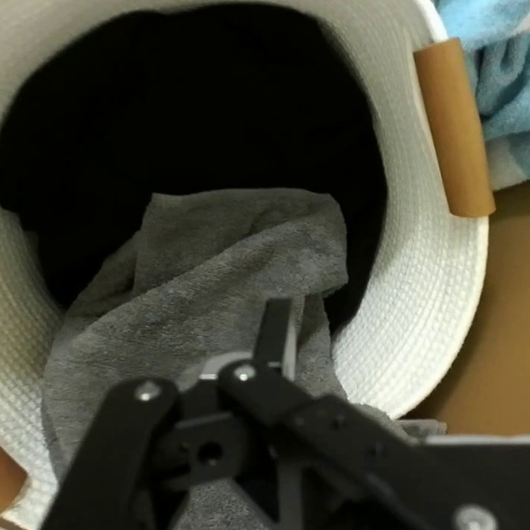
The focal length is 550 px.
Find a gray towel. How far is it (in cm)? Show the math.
Pixel: (229, 249)
Opposite edges: (51, 351), (344, 269)
Apparent span = √((344 − 51)² + (351 − 269)²) = 304 px
Real span ≈ 24.5 cm
Depth = focal length × real span / apparent span = 550 × 24.5 / 304 = 44.3 cm
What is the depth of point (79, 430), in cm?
40.2
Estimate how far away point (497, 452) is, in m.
0.096
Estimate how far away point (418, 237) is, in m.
0.465
